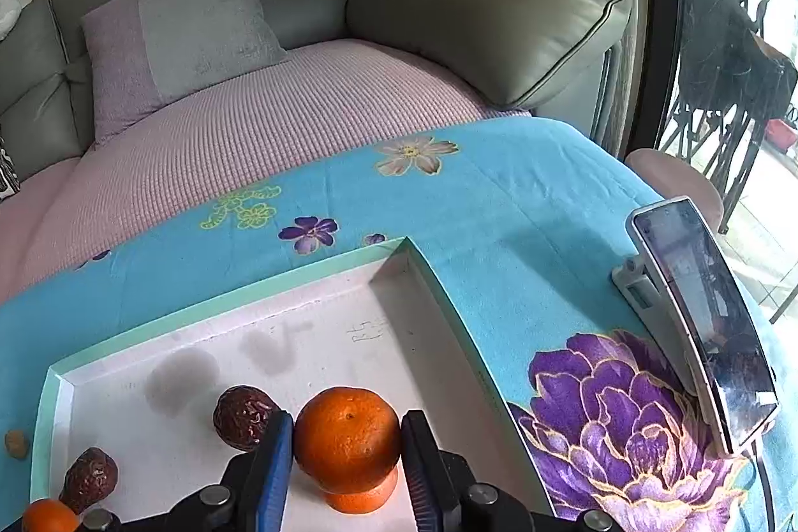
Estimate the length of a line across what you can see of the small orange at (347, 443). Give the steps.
Actual span ~ 3.4 cm
Edge pixels: (347, 387), (347, 493)
Span in pixels = 493 - 387 = 106 px
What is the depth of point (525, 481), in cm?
15.9
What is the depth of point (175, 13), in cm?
52.9
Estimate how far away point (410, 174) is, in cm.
33.2
